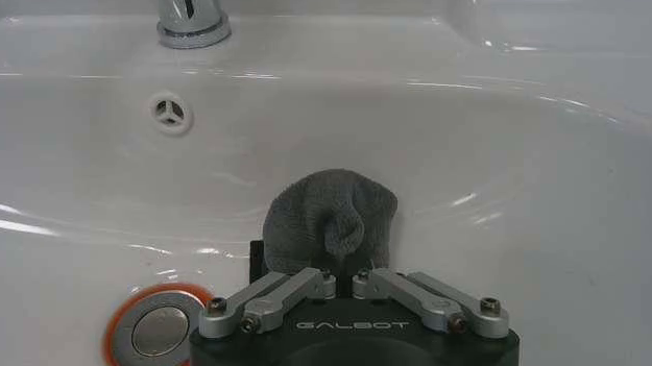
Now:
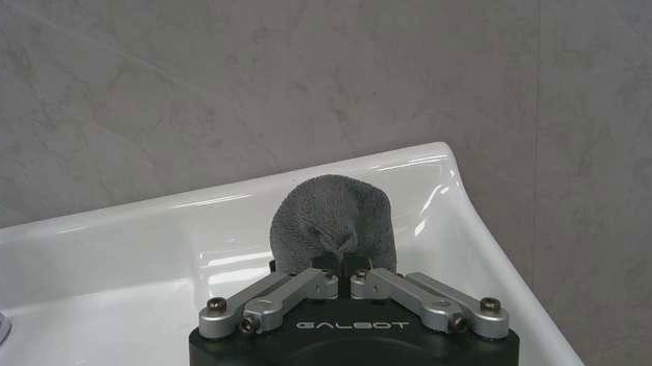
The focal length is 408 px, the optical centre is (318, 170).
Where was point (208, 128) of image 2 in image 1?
out of view
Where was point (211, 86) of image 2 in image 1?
out of view
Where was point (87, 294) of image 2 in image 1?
[305, 21]
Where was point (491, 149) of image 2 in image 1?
out of view
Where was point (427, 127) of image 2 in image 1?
out of view
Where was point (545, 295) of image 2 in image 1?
out of view
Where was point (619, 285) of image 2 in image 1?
out of view
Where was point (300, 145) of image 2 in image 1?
out of view
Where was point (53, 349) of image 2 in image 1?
[290, 57]
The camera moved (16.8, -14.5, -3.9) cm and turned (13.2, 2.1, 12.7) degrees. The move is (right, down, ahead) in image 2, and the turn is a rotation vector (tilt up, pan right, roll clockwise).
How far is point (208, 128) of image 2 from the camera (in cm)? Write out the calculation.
Match in image 1: out of view, so can't triangulate
Estimated depth ~ 33.5 cm
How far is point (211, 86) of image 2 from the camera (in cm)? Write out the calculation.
Match in image 1: out of view, so can't triangulate
Estimated depth ~ 32.0 cm
